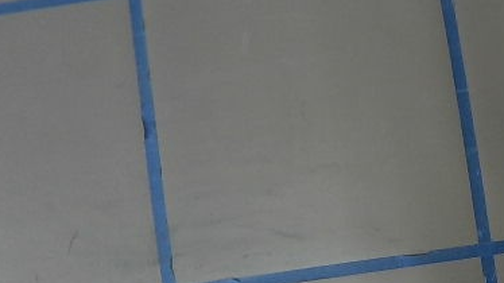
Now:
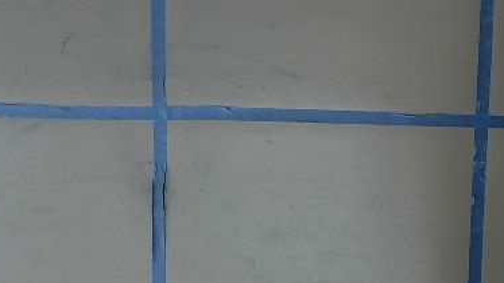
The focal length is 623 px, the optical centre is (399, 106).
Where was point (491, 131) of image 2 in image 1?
[497, 257]
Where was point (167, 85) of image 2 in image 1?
[175, 267]
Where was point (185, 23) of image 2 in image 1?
[185, 204]
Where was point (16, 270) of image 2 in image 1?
out of view
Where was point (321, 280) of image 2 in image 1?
out of view
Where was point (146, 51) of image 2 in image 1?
[150, 237]
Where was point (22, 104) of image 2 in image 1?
out of view
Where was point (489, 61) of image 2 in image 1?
[481, 189]
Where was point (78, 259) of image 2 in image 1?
out of view
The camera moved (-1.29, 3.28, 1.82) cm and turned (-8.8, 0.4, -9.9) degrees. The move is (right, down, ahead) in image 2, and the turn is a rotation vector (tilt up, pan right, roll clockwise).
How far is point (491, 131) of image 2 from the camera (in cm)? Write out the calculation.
Match in image 1: (497, 257)
Lens distortion: small
With the camera's turn undone = (497, 257) rotated by (8.8, -0.4, 9.9) degrees = (471, 173)
Parallax in y = 173 - 131 = 42 px
Pixels from centre = 173 - 106 = 67 px
Depth = (focal length * move down - pixels from centre * move ahead) / parallax = (623 * 3.28 - 67 * 1.82) / 42 = (2043.44 - 121.94) / 42 = 1921.5 / 42 = 45.8 cm
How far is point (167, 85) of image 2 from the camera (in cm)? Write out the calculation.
Match in image 1: (175, 267)
Lens distortion: small
With the camera's turn undone = (175, 267) rotated by (8.8, -0.4, 9.9) degrees = (159, 129)
Parallax in y = 129 - 85 = 44 px
Pixels from centre = 129 - 106 = 23 px
Depth = (focal length * move down - pixels from centre * move ahead) / parallax = (623 * 3.28 - 23 * 1.82) / 44 = (2043.44 - 41.86) / 44 = 2001.58 / 44 = 45.5 cm
